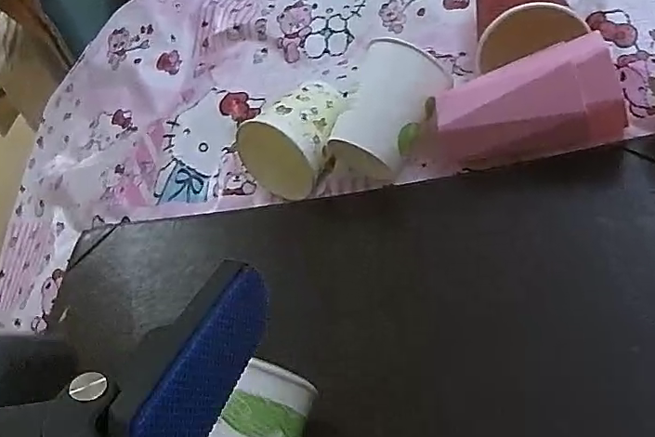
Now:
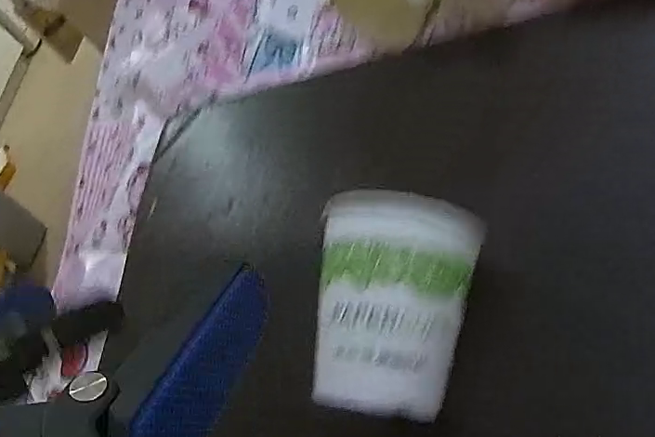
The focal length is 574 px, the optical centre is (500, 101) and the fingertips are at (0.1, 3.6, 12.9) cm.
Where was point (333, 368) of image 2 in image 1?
out of view
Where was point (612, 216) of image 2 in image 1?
[474, 391]
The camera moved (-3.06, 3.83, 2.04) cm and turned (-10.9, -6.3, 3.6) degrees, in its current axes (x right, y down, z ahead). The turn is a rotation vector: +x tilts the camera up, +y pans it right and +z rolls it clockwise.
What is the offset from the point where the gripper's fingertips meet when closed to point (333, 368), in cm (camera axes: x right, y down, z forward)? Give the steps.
Same point in image 1: out of view, so can't triangulate
Depth ≈ 20.4 cm
Right of the camera ≈ -6.7 cm
Down from the camera ≈ 10.7 cm
Offset = (right, down, depth) - fingertips = (-6.7, 10.7, 20.4) - (0.1, 3.6, 12.9) = (-6.8, 7.1, 7.5) cm
Would the fingertips close on that exact spot? no
